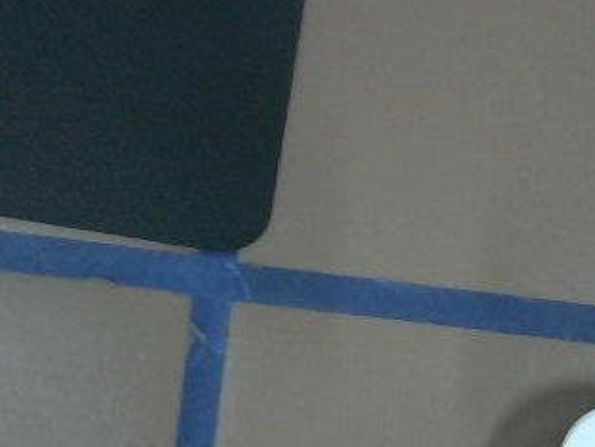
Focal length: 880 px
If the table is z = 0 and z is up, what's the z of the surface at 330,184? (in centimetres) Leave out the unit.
0.0
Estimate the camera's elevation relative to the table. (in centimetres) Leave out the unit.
22.1
